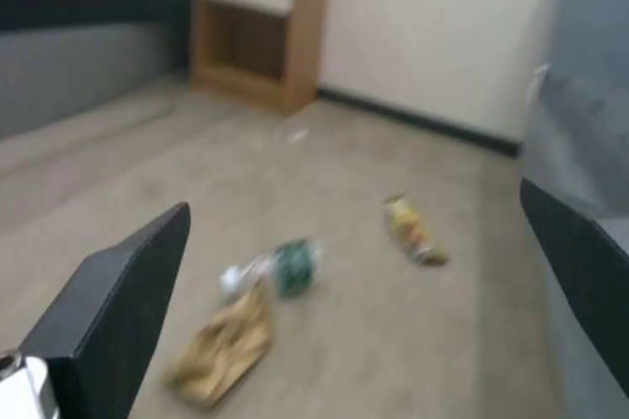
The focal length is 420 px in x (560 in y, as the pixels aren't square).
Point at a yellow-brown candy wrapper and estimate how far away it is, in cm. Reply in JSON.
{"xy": [413, 230], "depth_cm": 92.9}
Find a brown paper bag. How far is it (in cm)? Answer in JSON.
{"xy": [222, 350], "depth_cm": 52.1}
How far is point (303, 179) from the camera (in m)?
1.10
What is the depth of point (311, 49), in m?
1.61
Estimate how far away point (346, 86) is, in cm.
172.8
